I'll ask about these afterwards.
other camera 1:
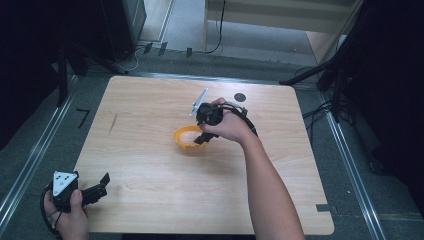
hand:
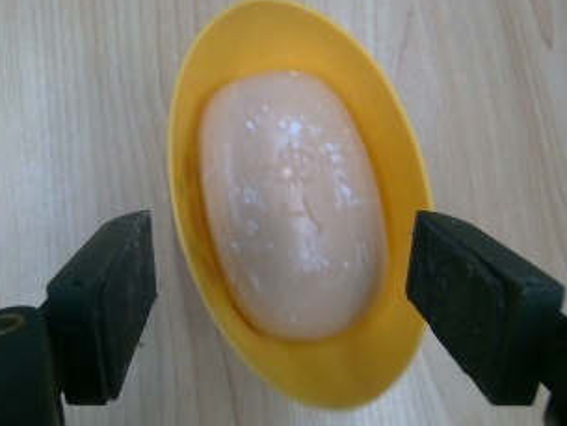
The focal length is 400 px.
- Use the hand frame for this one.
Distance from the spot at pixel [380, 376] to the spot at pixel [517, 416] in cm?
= 8.9
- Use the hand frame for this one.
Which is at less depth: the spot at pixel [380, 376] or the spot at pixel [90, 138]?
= spot at pixel [380, 376]
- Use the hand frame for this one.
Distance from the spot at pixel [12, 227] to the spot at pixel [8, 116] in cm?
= 5.3
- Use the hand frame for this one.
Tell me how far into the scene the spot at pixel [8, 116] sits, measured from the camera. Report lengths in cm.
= 17.9
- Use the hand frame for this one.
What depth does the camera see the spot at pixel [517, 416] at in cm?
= 16.8
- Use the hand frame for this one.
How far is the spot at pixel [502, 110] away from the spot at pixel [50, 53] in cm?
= 21.0
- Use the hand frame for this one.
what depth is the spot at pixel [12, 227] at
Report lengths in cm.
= 17.2
